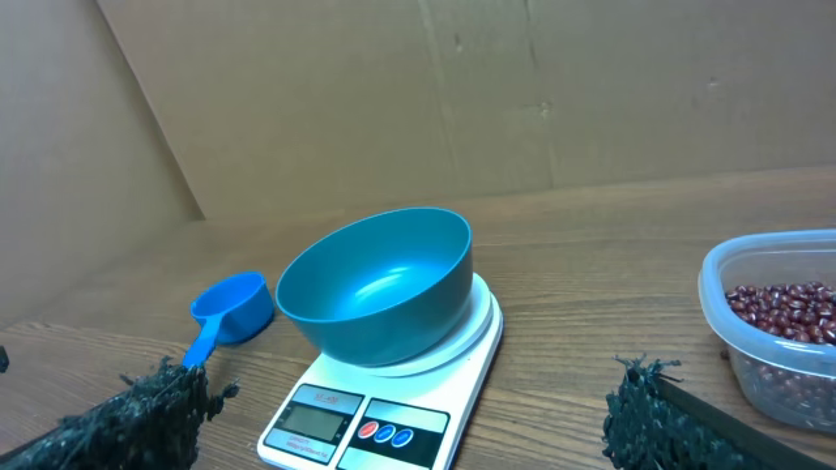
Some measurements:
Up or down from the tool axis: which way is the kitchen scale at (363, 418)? Go down.
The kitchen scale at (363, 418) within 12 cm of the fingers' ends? No
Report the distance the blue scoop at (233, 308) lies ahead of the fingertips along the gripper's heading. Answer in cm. Approx. 31.2 cm.
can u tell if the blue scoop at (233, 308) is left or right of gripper It's left for the blue scoop at (233, 308).
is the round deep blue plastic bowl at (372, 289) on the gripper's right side No
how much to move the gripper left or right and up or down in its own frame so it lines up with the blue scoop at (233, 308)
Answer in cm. Shift 20.0 cm left and 19.5 cm down.
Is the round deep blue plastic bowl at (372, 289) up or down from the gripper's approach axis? Move down.
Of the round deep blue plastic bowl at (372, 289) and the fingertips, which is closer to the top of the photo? The round deep blue plastic bowl at (372, 289) is nearer the top of the photo than the fingertips.
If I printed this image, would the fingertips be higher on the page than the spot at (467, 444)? Yes.
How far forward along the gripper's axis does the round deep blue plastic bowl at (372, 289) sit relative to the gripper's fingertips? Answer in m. 0.287 m.
